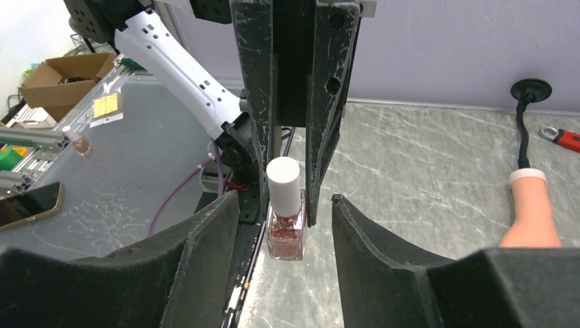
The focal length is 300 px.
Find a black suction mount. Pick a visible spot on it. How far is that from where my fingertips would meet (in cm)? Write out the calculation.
Where the fingertips would meet: at (284, 200), depth ~ 14.9 cm
Black suction mount: at (530, 90), depth ~ 58.4 cm
Ahead = object depth - fingertip depth = 58.4 - 14.9 = 43.5 cm
Right of the fingertips ~ 47.4 cm
Down from the fingertips ~ -16.3 cm
Straight-line distance = sqrt(ahead**2 + right**2 + down**2) = sqrt(43.5**2 + 47.4**2 + (-16.3)**2) = 66.4 cm
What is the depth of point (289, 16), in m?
0.160
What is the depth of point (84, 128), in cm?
70.9
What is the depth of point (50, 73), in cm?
136.7
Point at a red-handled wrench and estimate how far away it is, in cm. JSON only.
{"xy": [564, 138], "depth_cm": 54.7}
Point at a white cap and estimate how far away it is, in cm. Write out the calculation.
Pixel: (282, 170)
Edge pixels: (269, 187), (300, 185)
Size in the image = sqrt((300 - 269)**2 + (187 - 185)**2) = 31 px
Physical size ~ 1.5 cm
Distance = focal length * physical size / size in the image = 300 * 1.5 / 31 = 14.5 cm
